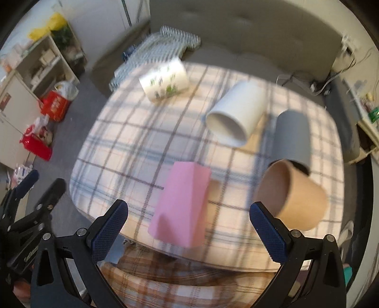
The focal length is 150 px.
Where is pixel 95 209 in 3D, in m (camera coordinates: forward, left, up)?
(0.199, 0.159, -0.085)

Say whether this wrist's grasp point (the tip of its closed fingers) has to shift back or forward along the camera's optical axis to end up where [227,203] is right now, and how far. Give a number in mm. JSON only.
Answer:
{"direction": "forward", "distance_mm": 71}

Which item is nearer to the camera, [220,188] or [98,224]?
[98,224]

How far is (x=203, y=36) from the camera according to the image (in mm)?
612

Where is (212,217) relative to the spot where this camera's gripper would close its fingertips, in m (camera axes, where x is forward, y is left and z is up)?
(0.065, -0.032, -0.045)

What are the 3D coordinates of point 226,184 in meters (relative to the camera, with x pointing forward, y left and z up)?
(0.210, -0.055, -0.037)

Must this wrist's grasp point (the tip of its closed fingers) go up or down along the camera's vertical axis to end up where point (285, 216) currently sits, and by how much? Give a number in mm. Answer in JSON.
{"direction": "down", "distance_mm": 23}

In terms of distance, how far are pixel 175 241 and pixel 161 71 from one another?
10.07 inches

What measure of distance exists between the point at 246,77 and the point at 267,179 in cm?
24.5

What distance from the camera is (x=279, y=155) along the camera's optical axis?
0.171m

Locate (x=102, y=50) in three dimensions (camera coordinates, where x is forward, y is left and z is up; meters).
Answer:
(0.519, 0.475, 0.595)

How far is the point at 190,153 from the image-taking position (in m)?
0.229

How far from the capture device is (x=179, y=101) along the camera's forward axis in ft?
0.874

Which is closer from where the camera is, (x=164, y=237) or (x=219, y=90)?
(x=164, y=237)

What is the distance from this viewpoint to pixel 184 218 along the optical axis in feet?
0.458

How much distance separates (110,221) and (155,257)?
0.169m

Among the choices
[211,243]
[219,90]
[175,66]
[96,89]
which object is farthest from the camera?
[96,89]

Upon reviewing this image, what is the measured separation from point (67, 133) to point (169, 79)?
1.195 m

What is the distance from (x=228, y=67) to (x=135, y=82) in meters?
0.514

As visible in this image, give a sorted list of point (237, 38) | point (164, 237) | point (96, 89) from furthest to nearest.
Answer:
point (96, 89), point (237, 38), point (164, 237)

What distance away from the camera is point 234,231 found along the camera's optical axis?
184mm

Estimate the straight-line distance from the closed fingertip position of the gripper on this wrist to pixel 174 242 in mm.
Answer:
50

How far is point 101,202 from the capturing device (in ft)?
0.667

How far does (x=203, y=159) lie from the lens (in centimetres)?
22.4

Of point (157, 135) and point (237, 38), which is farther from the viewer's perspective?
point (237, 38)

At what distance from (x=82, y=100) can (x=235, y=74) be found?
1.369m

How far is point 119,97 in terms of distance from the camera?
0.917 feet
